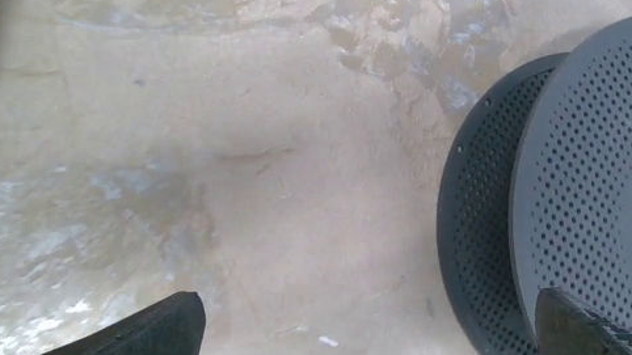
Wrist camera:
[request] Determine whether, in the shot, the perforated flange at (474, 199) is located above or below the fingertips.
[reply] In the shot, the perforated flange at (474, 199) is above the fingertips.
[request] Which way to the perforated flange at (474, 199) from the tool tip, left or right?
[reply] right
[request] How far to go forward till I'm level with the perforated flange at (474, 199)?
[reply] About 4.6 in along the axis.
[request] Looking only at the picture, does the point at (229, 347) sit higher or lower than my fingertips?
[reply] In the picture, the point at (229, 347) appears lower than the fingertips.
